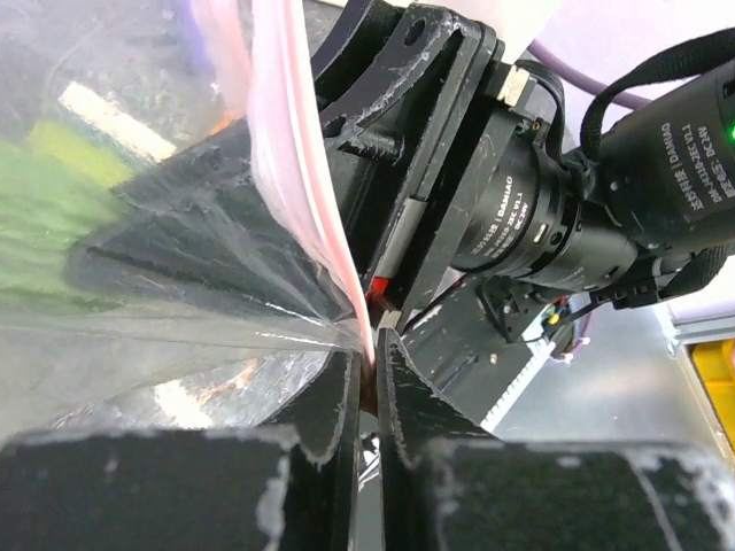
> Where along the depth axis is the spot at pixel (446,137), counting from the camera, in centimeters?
14 centimetres
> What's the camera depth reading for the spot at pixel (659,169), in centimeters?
16 centimetres
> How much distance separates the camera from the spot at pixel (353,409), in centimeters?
9 centimetres
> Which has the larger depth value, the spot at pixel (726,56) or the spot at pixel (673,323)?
the spot at pixel (673,323)
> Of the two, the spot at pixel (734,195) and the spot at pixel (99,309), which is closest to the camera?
the spot at pixel (734,195)
